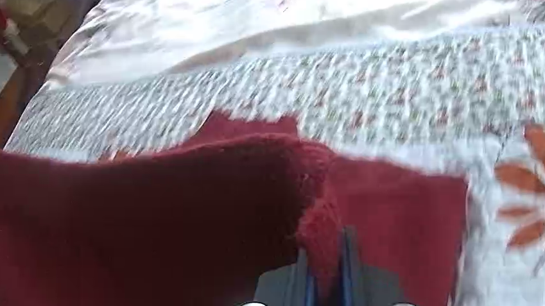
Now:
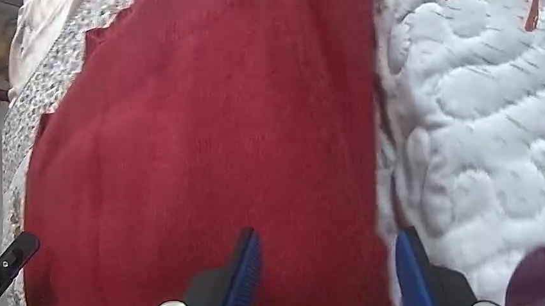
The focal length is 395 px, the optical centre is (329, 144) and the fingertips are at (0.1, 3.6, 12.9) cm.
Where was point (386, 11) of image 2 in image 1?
[471, 239]
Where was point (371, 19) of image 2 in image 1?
[461, 238]
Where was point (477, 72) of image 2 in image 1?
[507, 286]
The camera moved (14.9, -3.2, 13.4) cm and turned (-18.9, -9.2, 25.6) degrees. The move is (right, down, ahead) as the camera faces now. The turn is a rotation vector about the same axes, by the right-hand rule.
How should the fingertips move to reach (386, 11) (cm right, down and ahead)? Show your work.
Match in image 1: (471, 239)
Lens distortion: too large to triangulate
Depth ≈ 15.8 cm
Right of the camera ≈ 2.4 cm
Down from the camera ≈ -5.6 cm
Offset = (right, down, depth) - fingertips = (2.4, -5.6, 15.8) - (0.1, 3.6, 12.9) = (2.3, -9.2, 2.9) cm
Between the fingers? no
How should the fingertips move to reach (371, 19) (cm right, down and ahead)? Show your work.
Match in image 1: (461, 238)
Lens distortion: too large to triangulate
Depth ≈ 16.2 cm
Right of the camera ≈ 1.8 cm
Down from the camera ≈ -5.3 cm
Offset = (right, down, depth) - fingertips = (1.8, -5.3, 16.2) - (0.1, 3.6, 12.9) = (1.7, -8.9, 3.3) cm
Between the fingers? no
